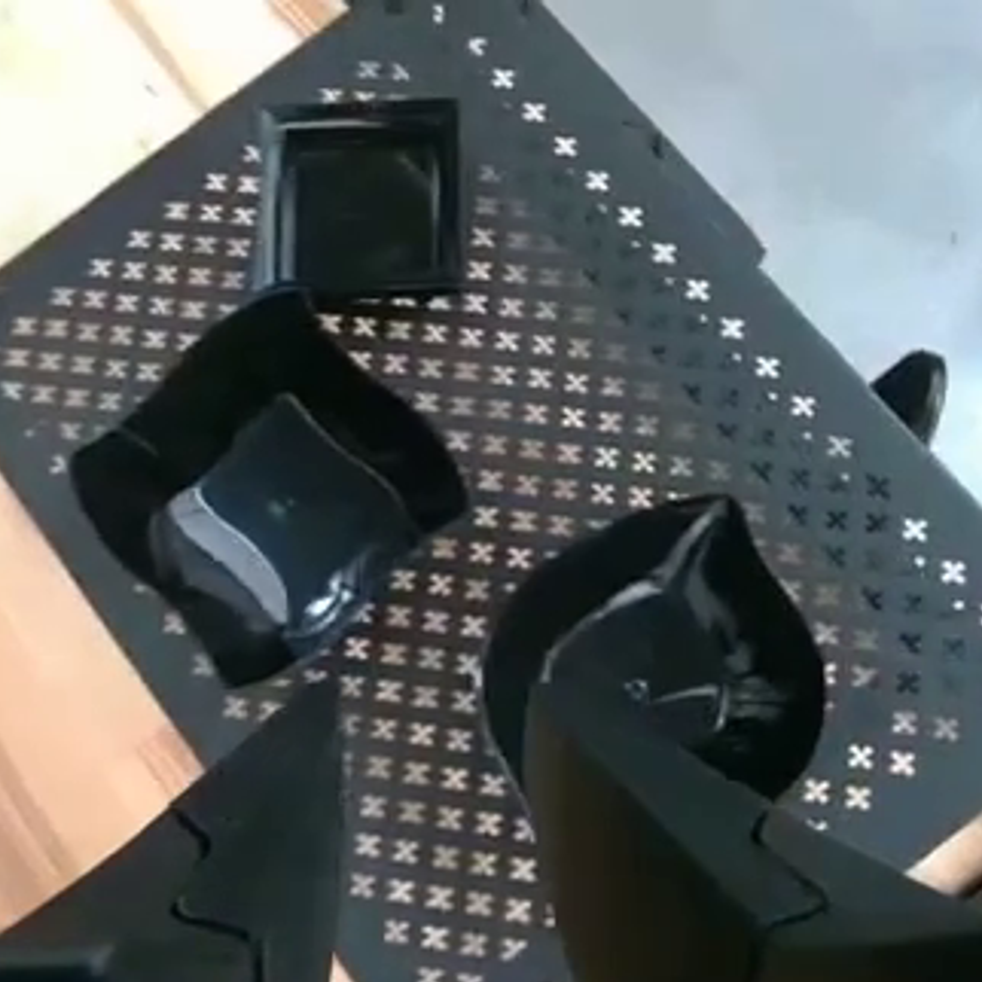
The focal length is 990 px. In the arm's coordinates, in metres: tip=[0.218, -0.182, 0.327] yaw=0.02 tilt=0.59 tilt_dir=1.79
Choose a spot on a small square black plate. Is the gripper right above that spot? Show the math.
Small square black plate: at (367, 169)
Where the gripper would land: (478, 748)
Error right in the image ≈ -0.029 m
Error up in the image ≈ 0.177 m
Image right, in the arm's axes = (cos(yaw), sin(yaw)) = (cos(0.02), sin(0.02)) = (1.000, 0.020)
Image up, in the arm's axes = (-sin(yaw), cos(yaw)) = (-0.020, 1.000)
Move = error right × image right + error up × image up = -0.029 × (1.000, 0.020) + 0.177 × (-0.020, 1.000) = (-0.033, 0.176) m
Target = tip + move = (0.218, -0.182) + (-0.033, 0.176) = (0.185, -0.006) m
Distance to move = √((-0.033)² + 0.176²) = 0.179 m
Lined up (within 0.02 m)? 0.179 ≥ 0.02, so no
